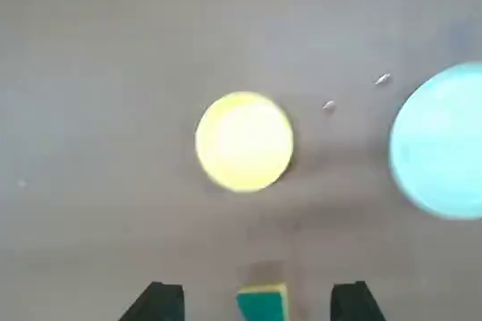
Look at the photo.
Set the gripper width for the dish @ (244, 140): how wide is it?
Approx. 4.8 in

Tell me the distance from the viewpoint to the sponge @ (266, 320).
Approx. 19.4 in

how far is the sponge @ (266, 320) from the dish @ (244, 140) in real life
Approx. 10.1 in

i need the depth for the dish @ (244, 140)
Approx. 18.1 in

